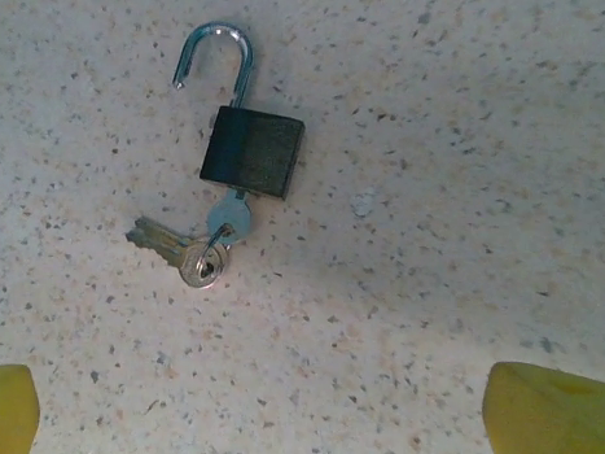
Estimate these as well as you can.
Does a band rising from the image's bottom edge touch the padlock before it touches the key at (182, 249)?
[A] no [B] yes
[A]
If the goal is to get the key at (182, 249) nearer the photo's vertical midline, should I tap its left or right side?
[A] left [B] right
[A]
